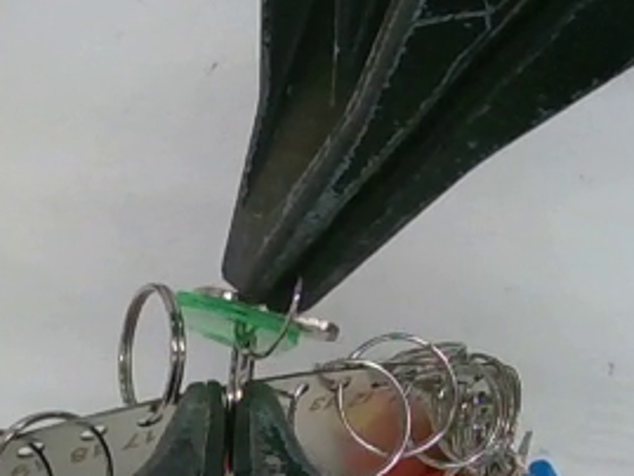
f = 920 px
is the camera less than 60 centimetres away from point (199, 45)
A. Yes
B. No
A
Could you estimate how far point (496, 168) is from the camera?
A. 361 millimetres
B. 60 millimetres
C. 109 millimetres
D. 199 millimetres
A
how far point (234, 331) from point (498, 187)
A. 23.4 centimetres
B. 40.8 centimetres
A
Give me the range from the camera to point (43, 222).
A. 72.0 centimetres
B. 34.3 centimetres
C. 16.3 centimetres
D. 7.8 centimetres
B
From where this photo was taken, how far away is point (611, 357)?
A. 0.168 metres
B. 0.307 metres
B
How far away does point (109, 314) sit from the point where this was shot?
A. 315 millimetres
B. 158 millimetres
A
